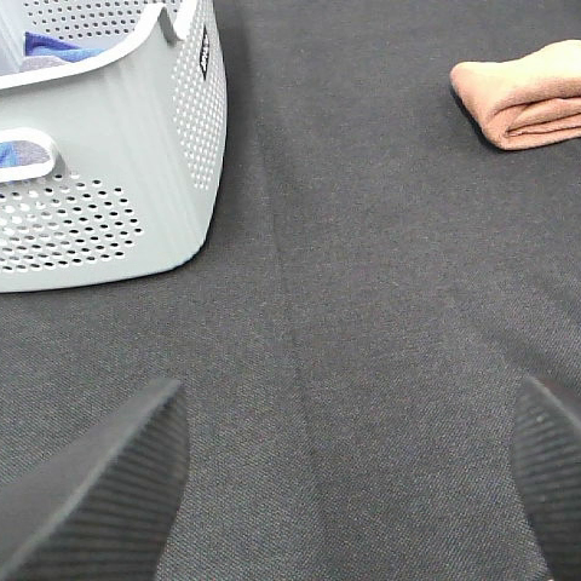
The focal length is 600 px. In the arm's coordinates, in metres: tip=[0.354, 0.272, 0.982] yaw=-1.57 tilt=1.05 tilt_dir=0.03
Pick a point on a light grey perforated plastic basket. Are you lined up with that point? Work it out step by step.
Light grey perforated plastic basket: at (98, 159)
Where the gripper would land if lowered straight down: below the picture
Error right in the picture ≈ -0.157 m
Error up in the picture ≈ 0.232 m
Picture right, in the arm's axes = (cos(yaw), sin(yaw)) = (cos(-1.57), sin(-1.57)) = (0.001, -1.000)
Picture up, in the arm's axes = (-sin(yaw), cos(yaw)) = (1.000, 0.001)
Move = error right × picture right + error up × picture up = -0.157 × (0.001, -1.000) + 0.232 × (1.000, 0.001) = (0.232, 0.157) m
Goal = tip + move = (0.354, 0.272) + (0.232, 0.157) = (0.586, 0.429) m
Distance to move = √(0.232² + 0.157²) = 0.280 m
Lined up (within 0.02 m)? 0.280 ≥ 0.02, so no
